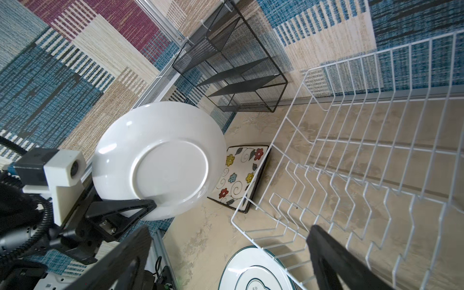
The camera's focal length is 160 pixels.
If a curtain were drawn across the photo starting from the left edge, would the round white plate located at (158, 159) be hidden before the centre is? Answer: yes
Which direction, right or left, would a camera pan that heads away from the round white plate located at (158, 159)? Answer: right
